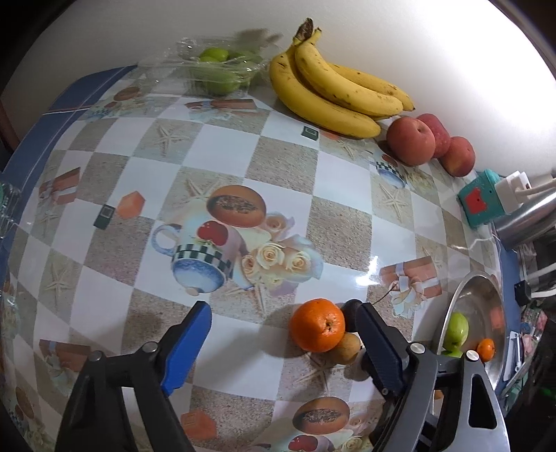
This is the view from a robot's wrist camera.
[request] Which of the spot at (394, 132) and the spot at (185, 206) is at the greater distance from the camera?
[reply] The spot at (394, 132), it's more distant.
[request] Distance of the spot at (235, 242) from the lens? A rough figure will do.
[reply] About 17 cm.
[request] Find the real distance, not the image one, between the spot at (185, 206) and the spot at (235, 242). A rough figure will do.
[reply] That's roughly 6 cm.
